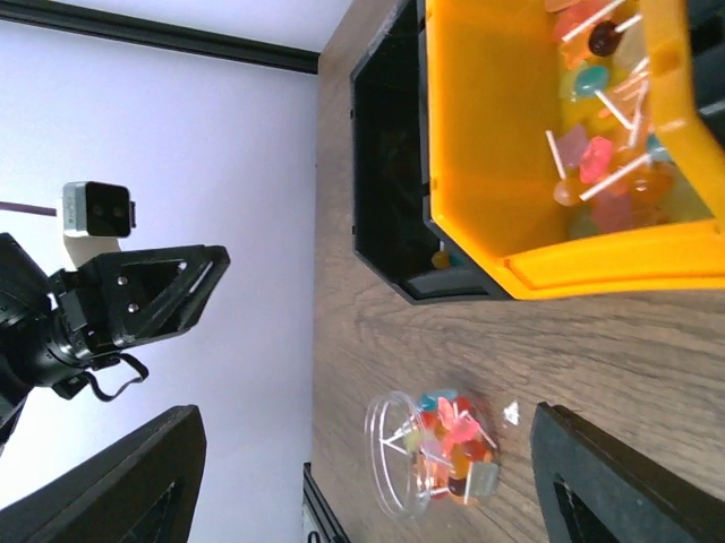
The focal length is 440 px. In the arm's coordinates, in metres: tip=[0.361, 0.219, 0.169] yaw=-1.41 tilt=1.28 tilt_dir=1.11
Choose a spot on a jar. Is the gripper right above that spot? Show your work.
Jar: pixel (432, 449)
Where the gripper would land: right of the image
Gap right in the image ≈ -0.189 m
Gap up in the image ≈ -0.054 m
Image right, in the arm's axes = (cos(yaw), sin(yaw)) = (cos(-1.41), sin(-1.41)) = (0.160, -0.987)
Image up, in the arm's axes = (-sin(yaw), cos(yaw)) = (0.987, 0.160)
Move = gap right × image right + gap up × image up = -0.189 × (0.160, -0.987) + (-0.054) × (0.987, 0.160) = (-0.084, 0.178) m
Goal = tip + move = (0.361, 0.219) + (-0.084, 0.178) = (0.277, 0.397) m
Length of the move = √((-0.084)² + 0.178²) = 0.197 m
Lined up (within 0.02 m)? 0.197 ≥ 0.02, so no
